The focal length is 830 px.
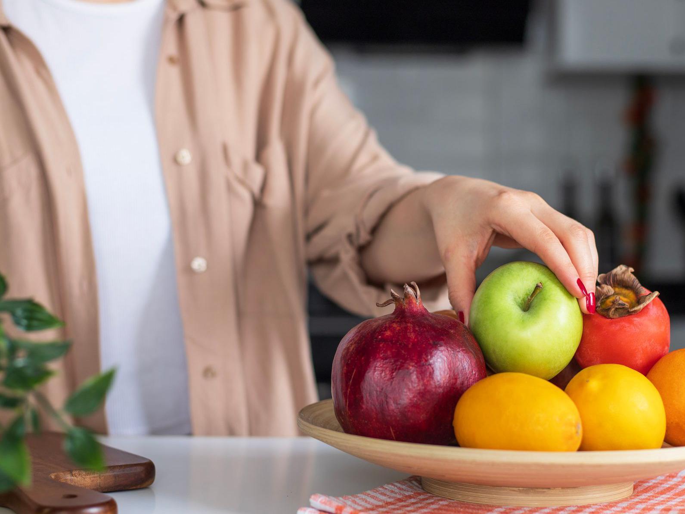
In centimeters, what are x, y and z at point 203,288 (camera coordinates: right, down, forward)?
(-19, 4, 112)

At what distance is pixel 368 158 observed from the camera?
3.79ft

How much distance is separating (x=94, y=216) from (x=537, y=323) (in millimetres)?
678

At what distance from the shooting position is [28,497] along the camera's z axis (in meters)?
0.54

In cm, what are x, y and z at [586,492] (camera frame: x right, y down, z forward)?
(17, 17, 58)

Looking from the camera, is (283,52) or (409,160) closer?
(283,52)

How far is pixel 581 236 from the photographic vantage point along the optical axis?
0.66m

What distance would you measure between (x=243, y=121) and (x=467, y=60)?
2000mm

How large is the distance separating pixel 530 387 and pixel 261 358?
2.26 feet

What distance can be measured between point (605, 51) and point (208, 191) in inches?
80.4

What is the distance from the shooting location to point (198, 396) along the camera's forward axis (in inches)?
43.8

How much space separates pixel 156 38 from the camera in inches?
46.0

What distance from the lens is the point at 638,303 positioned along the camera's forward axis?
0.65 m

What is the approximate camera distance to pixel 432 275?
101cm

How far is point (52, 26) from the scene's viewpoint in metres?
1.13

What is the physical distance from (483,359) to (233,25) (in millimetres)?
761

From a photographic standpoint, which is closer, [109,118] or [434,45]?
[109,118]

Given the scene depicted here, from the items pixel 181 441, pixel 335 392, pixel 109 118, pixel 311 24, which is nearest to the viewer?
pixel 335 392

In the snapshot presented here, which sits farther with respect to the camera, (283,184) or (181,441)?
(283,184)

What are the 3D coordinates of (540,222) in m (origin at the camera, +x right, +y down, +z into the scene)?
(0.16, -0.03, 0.68)

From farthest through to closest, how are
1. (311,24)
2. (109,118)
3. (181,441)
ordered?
1. (311,24)
2. (109,118)
3. (181,441)

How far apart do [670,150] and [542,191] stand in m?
0.49

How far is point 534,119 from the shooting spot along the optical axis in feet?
9.98
